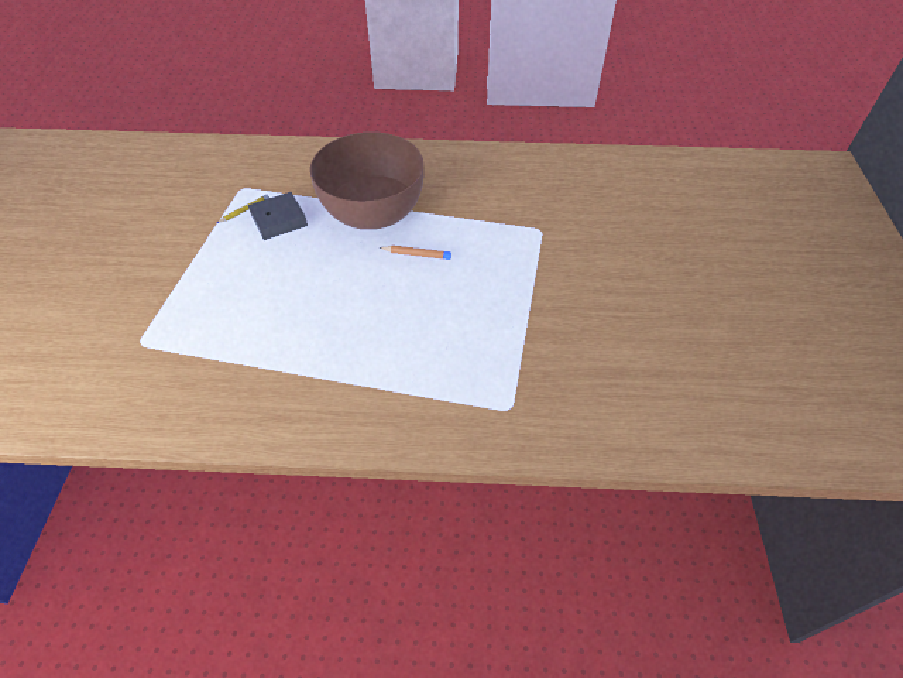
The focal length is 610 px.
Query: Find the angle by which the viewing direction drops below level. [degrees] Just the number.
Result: 52
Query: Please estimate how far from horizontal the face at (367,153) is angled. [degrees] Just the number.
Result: 77
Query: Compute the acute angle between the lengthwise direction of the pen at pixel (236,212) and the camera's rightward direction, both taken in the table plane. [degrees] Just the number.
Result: 43
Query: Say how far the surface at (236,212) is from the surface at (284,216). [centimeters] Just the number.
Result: 10.4
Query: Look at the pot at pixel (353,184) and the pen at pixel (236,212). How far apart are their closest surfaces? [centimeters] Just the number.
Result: 10.4
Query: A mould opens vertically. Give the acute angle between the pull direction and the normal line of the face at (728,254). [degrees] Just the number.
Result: 0
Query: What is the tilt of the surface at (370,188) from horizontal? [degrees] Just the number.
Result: 0
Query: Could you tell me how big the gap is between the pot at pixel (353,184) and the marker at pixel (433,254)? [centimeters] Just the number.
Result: 4.4
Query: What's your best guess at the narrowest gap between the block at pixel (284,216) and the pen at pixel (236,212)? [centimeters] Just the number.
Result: 1.4
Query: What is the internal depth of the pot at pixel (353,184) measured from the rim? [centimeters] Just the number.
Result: 8.2
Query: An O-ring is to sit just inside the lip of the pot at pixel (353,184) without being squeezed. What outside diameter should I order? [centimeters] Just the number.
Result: 20.1
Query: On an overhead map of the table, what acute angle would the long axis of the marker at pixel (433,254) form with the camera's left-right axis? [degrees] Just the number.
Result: 9
